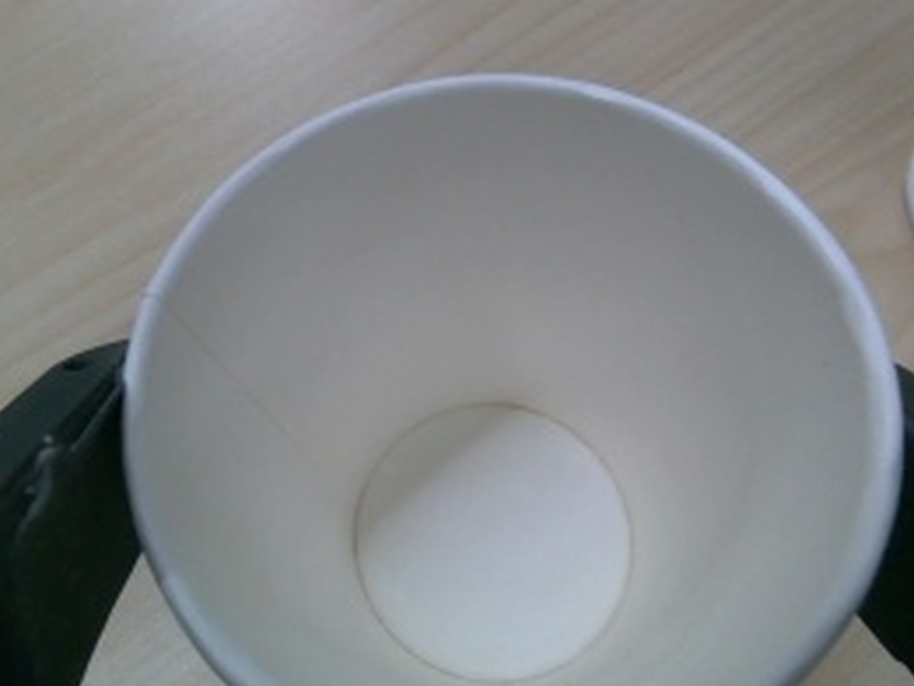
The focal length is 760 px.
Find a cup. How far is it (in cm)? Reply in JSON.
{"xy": [516, 393], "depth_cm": 14.1}
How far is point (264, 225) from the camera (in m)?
0.091
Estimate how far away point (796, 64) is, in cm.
20.9
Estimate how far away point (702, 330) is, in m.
0.095
